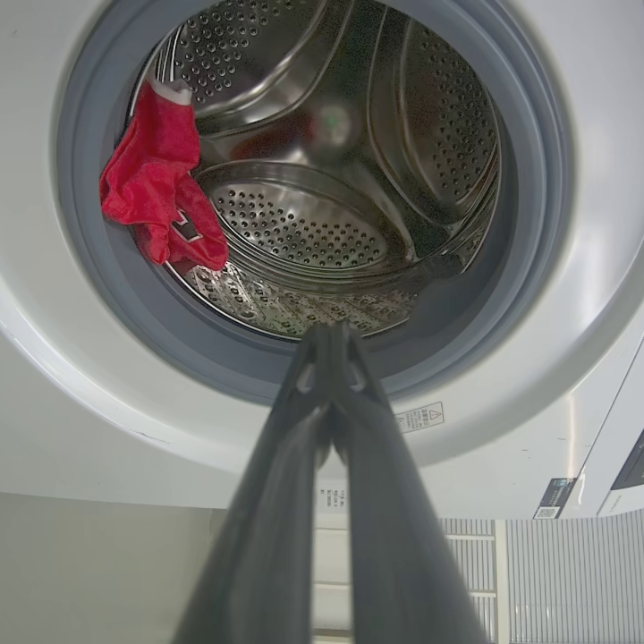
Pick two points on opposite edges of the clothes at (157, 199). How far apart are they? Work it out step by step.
True size ≈ 14.4 cm
Opposite edges: (135, 103), (173, 264)
Size in pixels = √((173 - 135)² + (264 - 103)²) = 165 px
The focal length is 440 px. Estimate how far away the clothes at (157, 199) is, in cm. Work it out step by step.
Distance from the camera = focal length · true size / size in pixels = 440 · 14.4 / 165 = 38.4 cm
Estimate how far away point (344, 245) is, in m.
0.751
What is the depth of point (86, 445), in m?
0.422
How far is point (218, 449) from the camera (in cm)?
43.1
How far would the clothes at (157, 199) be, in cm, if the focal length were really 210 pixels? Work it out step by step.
Distance from the camera = focal length · true size / size in pixels = 210 · 14.4 / 165 = 18.3 cm
